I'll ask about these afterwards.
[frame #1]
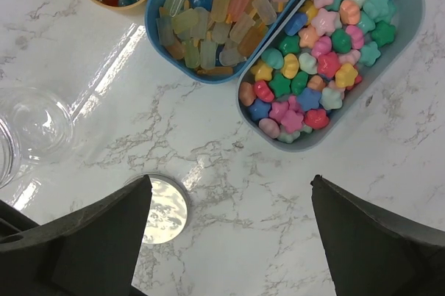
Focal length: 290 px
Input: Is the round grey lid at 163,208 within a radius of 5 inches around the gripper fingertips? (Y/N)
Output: N
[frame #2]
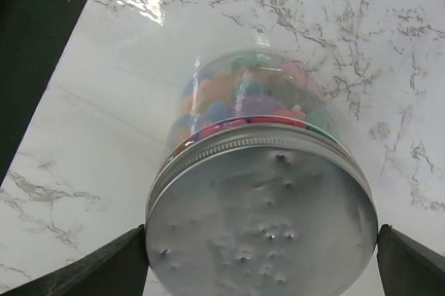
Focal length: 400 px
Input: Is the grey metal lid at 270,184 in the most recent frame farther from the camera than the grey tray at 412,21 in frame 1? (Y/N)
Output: N
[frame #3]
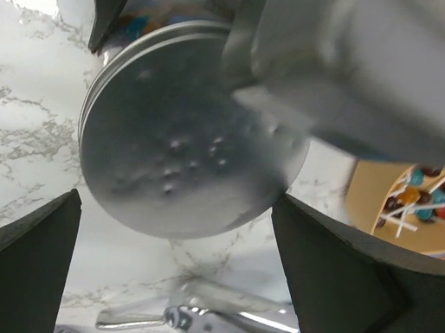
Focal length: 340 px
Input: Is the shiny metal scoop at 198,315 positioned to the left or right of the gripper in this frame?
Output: Right
